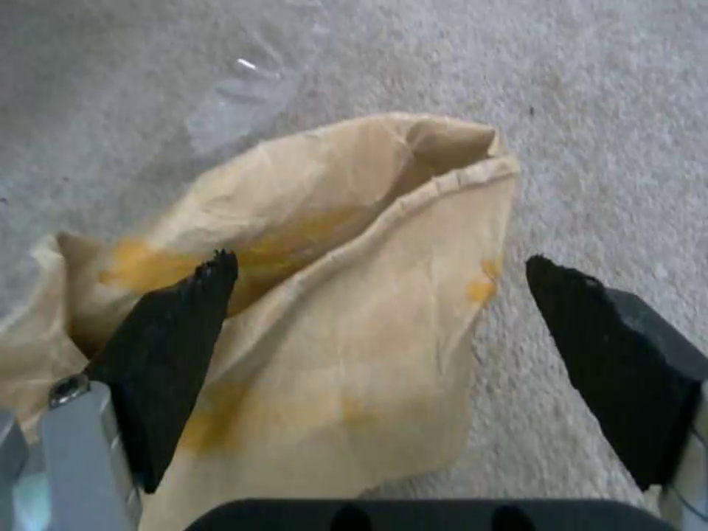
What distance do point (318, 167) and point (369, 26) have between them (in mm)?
183

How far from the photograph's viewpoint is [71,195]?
0.639ft

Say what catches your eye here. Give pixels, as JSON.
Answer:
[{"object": "tan paper bag", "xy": [354, 310]}]

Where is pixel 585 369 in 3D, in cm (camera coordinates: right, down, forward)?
(6.3, 2.1, 9.7)

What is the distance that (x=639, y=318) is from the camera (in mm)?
86

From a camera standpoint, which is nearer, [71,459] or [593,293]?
[71,459]

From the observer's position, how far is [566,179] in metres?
0.228

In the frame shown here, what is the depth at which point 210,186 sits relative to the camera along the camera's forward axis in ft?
0.421

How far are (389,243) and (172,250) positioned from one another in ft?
0.252

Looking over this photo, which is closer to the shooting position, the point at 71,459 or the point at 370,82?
the point at 71,459

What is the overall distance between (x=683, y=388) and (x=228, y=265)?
0.120 m

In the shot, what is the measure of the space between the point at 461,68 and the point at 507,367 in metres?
0.173

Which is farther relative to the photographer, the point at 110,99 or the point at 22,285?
the point at 110,99

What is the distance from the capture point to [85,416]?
66 mm

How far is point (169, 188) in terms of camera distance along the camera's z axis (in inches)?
7.94

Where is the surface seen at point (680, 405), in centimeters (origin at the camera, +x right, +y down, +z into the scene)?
(6.5, 2.1, 7.1)

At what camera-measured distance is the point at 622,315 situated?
0.283ft

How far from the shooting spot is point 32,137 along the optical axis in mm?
210
